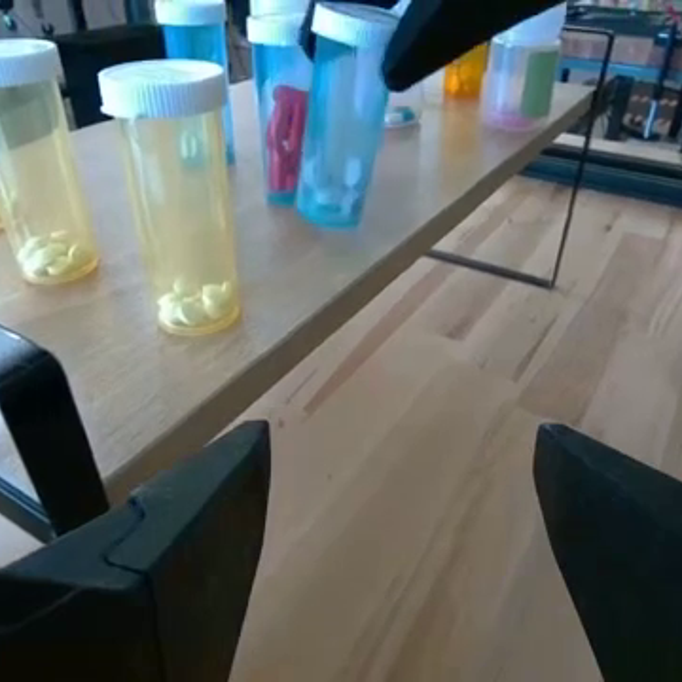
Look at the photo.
Query: Depth of the pale yellow bottle @ (x=2, y=72) from the viewer? Measure in m.
Result: 0.145 metres
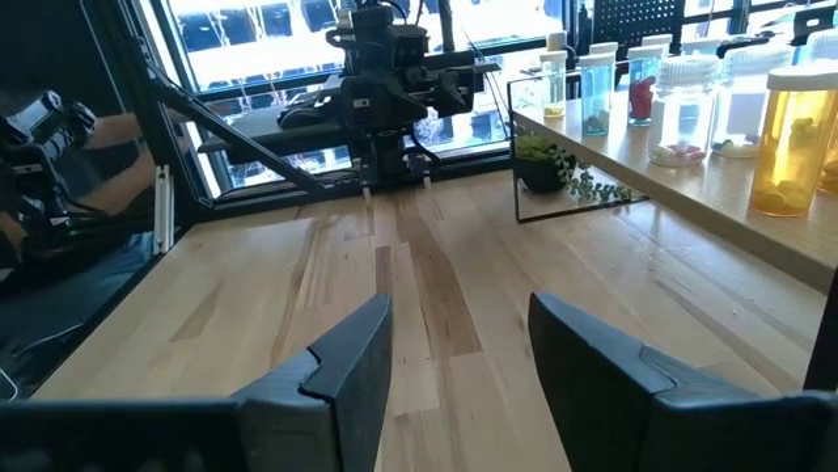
Query: Depth of the bottle @ (x=801, y=112) from the viewer? Measure in m.
Result: 0.171 metres
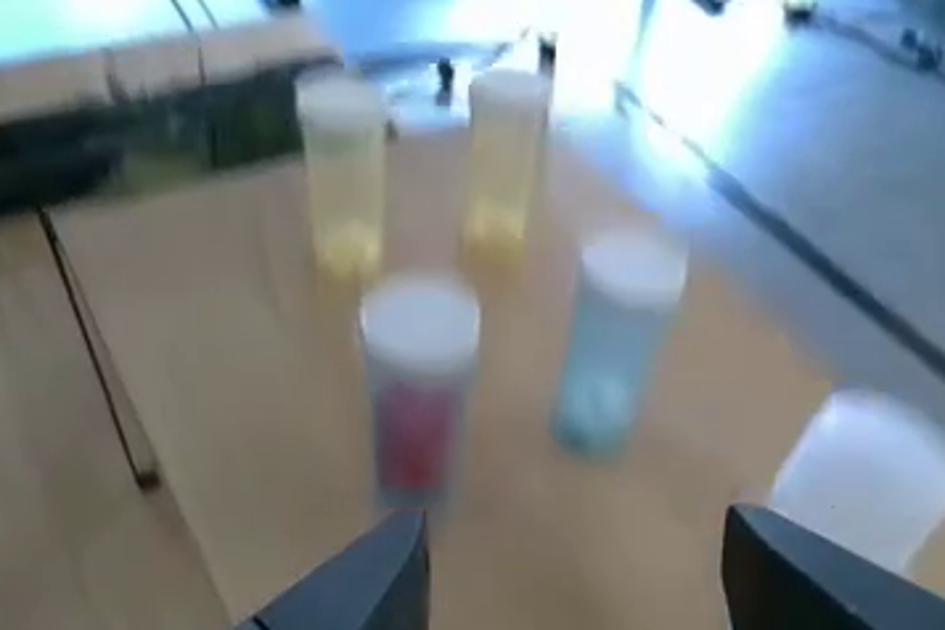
Query: Depth of the pale yellow bottle @ (x=506, y=91) from the viewer? Measure in m.
Result: 0.255 metres
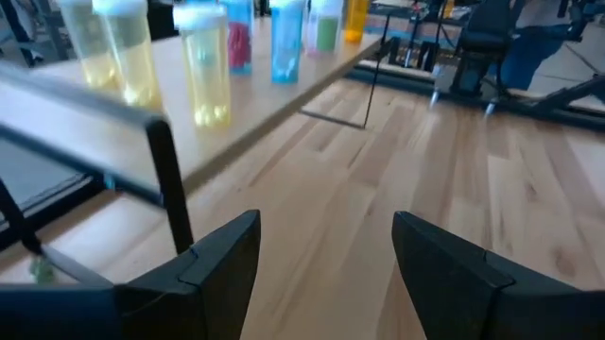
Query: Depth of the translucent blue bottle @ (x=280, y=15) from the viewer? Measure in m.
Result: 0.225 metres
